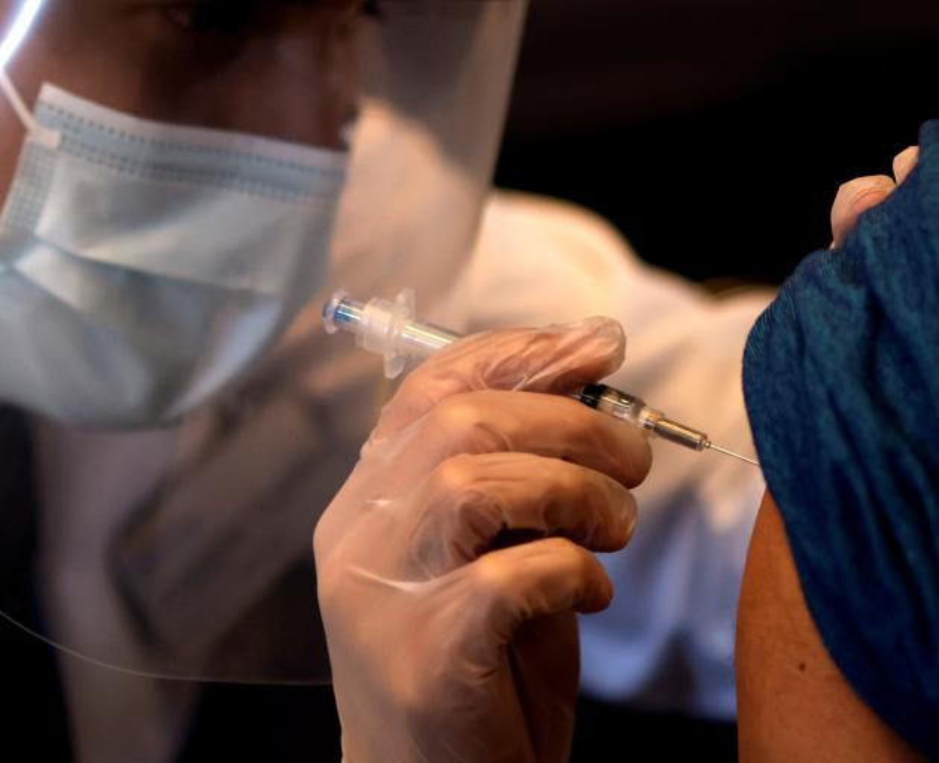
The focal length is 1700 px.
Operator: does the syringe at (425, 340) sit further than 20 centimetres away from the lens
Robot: Yes.
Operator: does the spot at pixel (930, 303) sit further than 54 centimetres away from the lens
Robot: No.
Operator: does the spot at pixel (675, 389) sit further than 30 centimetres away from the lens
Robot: Yes.
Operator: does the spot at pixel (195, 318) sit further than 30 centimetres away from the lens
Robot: Yes.
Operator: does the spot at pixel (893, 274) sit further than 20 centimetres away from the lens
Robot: Yes.
